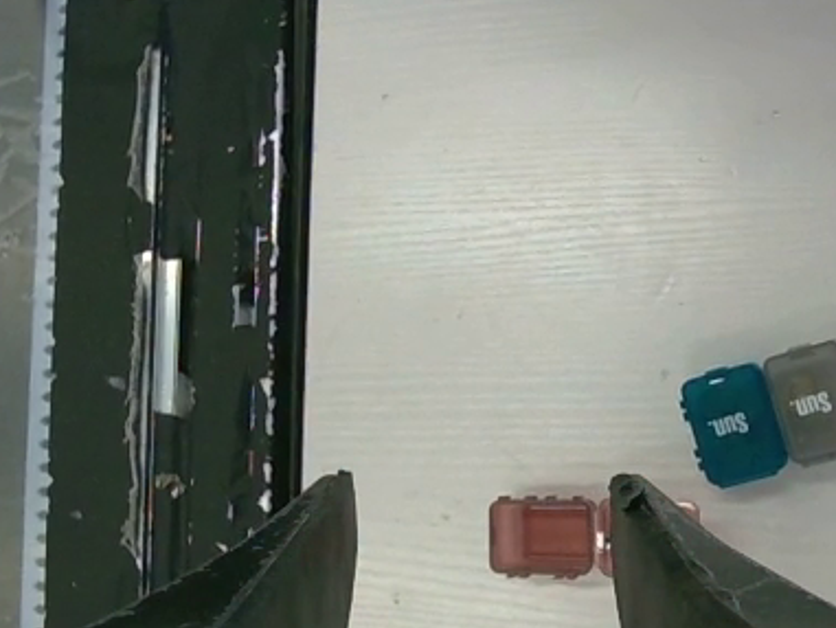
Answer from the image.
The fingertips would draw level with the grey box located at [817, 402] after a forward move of 0.098 m.
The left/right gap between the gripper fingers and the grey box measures 0.112 m right.
